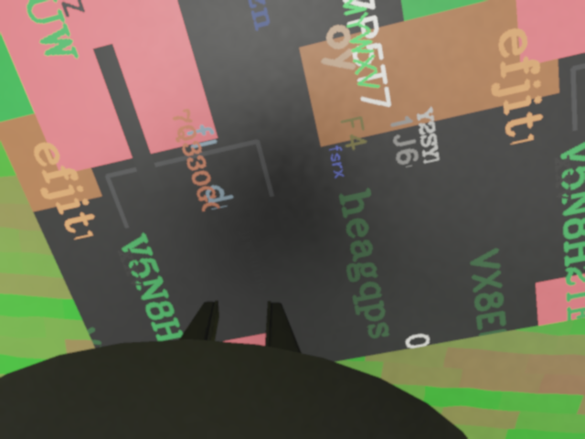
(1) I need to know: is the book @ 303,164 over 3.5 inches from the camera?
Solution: Yes
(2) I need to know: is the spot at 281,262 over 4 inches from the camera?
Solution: Yes
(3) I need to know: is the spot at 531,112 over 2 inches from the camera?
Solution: Yes
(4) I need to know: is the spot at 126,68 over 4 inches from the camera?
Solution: Yes
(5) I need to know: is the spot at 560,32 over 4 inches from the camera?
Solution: Yes
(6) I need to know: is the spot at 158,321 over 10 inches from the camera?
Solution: No
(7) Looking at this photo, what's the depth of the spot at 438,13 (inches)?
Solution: 5.6 inches
